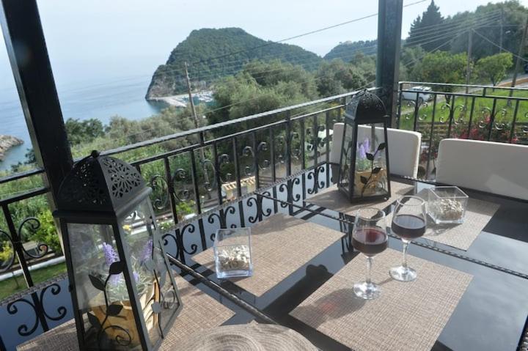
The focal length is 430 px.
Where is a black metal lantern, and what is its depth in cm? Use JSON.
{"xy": [365, 150], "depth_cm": 132.0}
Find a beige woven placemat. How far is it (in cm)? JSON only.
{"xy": [278, 250], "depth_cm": 110.1}
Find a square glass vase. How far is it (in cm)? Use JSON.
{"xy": [233, 253], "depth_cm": 103.6}
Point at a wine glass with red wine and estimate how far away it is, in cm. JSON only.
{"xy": [369, 245], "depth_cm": 90.8}
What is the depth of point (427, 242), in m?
1.096
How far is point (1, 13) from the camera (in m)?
1.243
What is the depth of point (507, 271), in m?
0.977
